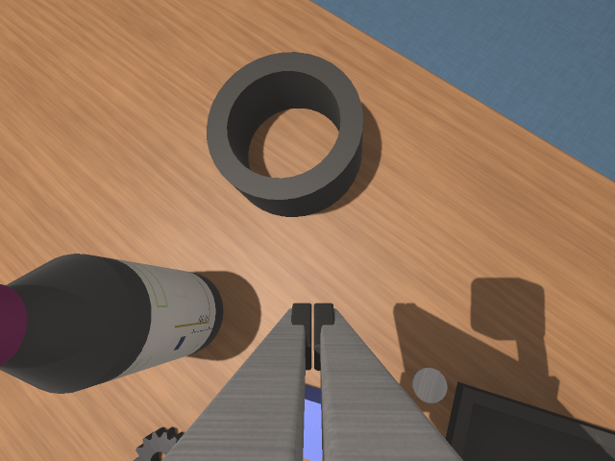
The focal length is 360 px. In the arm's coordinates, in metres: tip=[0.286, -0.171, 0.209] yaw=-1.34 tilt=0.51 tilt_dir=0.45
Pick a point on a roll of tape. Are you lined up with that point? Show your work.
Roll of tape: pixel (273, 96)
Going straight down, the gripper lands at: (337, 306)
Error right in the picture ≈ -0.044 m
Error up in the picture ≈ 0.154 m
Picture right, in the arm's axes = (cos(yaw), sin(yaw)) = (cos(-1.34), sin(-1.34)) = (0.229, -0.973)
Picture up, in the arm's axes = (-sin(yaw), cos(yaw)) = (0.973, 0.229)
Move = error right * picture right + error up * picture up = -0.044 * (0.229, -0.973) + 0.154 * (0.973, 0.229) = (0.140, 0.078) m
Target = tip + move = (0.286, -0.171) + (0.140, 0.078) = (0.426, -0.093) m
Length of the move = sqrt(0.140^2 + 0.078^2) = 0.160 m
Lined up (within 0.02 m)? 0.160 >= 0.02, so no
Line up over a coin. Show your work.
Coin: pixel (430, 385)
Going straight down, the gripper lands at: (337, 306)
Error right in the picture ≈ 0.060 m
Error up in the picture ≈ -0.051 m
Picture right, in the arm's axes = (cos(yaw), sin(yaw)) = (cos(-1.34), sin(-1.34)) = (0.229, -0.973)
Picture up, in the arm's axes = (-sin(yaw), cos(yaw)) = (0.973, 0.229)
Move = error right * picture right + error up * picture up = 0.060 * (0.229, -0.973) + (-0.051) * (0.973, 0.229) = (-0.036, -0.070) m
Target = tip + move = (0.286, -0.171) + (-0.036, -0.070) = (0.250, -0.241) m
Length of the move = sqrt((-0.036)^2 + (-0.070)^2) = 0.079 m
Lined up already (within 0.02 m)? 0.079 >= 0.02, so no
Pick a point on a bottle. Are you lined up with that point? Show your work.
Bottle: pixel (102, 321)
Going straight down, the gripper lands at: (337, 306)
Error right in the picture ≈ -0.089 m
Error up in the picture ≈ -0.005 m
Picture right, in the arm's axes = (cos(yaw), sin(yaw)) = (cos(-1.34), sin(-1.34)) = (0.229, -0.973)
Picture up, in the arm's axes = (-sin(yaw), cos(yaw)) = (0.973, 0.229)
Move = error right * picture right + error up * picture up = -0.089 * (0.229, -0.973) + (-0.005) * (0.973, 0.229) = (-0.025, 0.085) m
Target = tip + move = (0.286, -0.171) + (-0.025, 0.085) = (0.261, -0.086) m
Length of the move = sqrt((-0.025)^2 + 0.085^2) = 0.089 m
Lined up (within 0.02 m)? 0.089 >= 0.02, so no
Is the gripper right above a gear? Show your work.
Gear: pixel (158, 444)
Going straight down, the gripper lands at: (337, 306)
Error right in the picture ≈ -0.121 m
Error up in the picture ≈ -0.093 m
Picture right, in the arm's axes = (cos(yaw), sin(yaw)) = (cos(-1.34), sin(-1.34)) = (0.229, -0.973)
Picture up, in the arm's axes = (-sin(yaw), cos(yaw)) = (0.973, 0.229)
Move = error right * picture right + error up * picture up = -0.121 * (0.229, -0.973) + (-0.093) * (0.973, 0.229) = (-0.118, 0.096) m
Target = tip + move = (0.286, -0.171) + (-0.118, 0.096) = (0.168, -0.075) m
Length of the move = sqrt((-0.118)^2 + 0.096^2) = 0.152 m
Lined up (within 0.02 m)? 0.152 >= 0.02, so no
